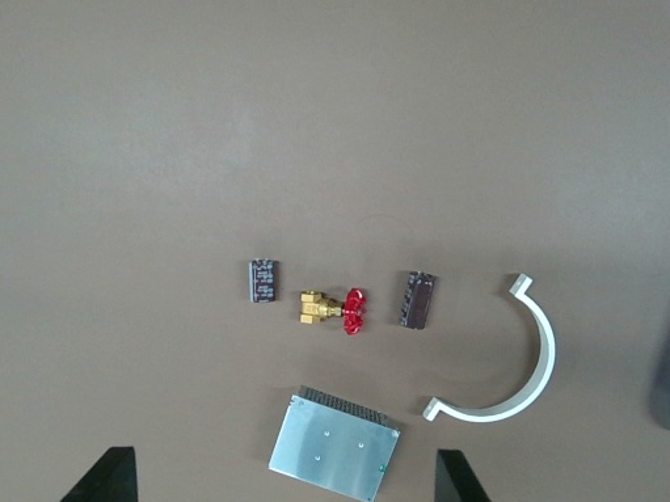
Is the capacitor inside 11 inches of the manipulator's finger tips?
no
